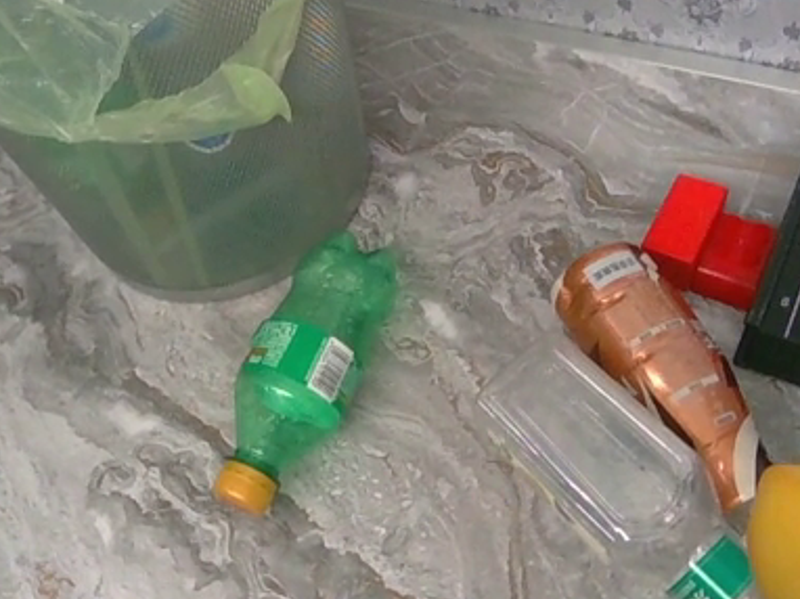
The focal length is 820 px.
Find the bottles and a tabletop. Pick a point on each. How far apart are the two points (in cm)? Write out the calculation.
Bottles: at (306, 367), depth ≈ 42.4 cm
Tabletop: at (65, 539), depth ≈ 45.3 cm
Difference across the image ≈ 17.0 cm
Depth difference = 45.3 - 42.4 = 2.9 cm
Straight-line distance = sqrt(difference across the image^2 + depth difference^2) = sqrt(17.0^2 + 2.9^2) = 17.2 cm
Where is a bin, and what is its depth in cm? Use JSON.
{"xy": [212, 162], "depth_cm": 43.3}
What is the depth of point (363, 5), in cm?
71.7
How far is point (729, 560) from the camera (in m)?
0.336
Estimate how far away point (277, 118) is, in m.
0.434
